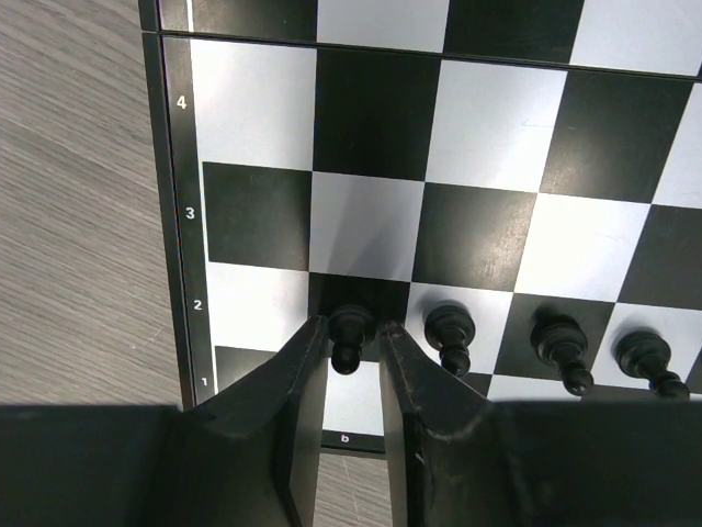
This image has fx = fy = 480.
Tell me if the tool tip is pointed at the board at (516, 158) with no more than 3 cm of miss. Yes or no?
Answer:
no
Work out how far left or right the black pawn at (449, 324) is from the claw. Roughly is fine. Answer in a sentence.
Answer:
It's 3 cm right.
tcp to the board at (516, 158) along the approach axis, how far
Roughly is fine. Tell me briefly.
Answer:
About 2 cm, forward only.
